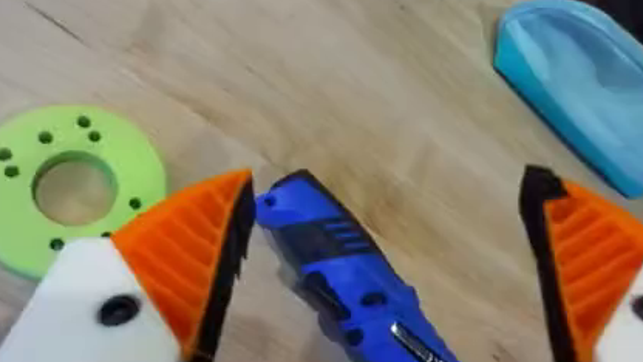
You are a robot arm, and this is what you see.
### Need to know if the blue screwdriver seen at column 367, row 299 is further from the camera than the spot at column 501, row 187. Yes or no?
No

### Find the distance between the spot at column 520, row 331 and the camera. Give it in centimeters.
42.7 centimeters

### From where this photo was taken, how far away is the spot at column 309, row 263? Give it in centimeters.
32.8 centimeters

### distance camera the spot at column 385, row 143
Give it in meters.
0.407 meters

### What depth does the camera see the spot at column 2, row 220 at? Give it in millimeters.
273 millimeters

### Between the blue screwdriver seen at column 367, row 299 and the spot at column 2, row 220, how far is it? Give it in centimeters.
18.9 centimeters

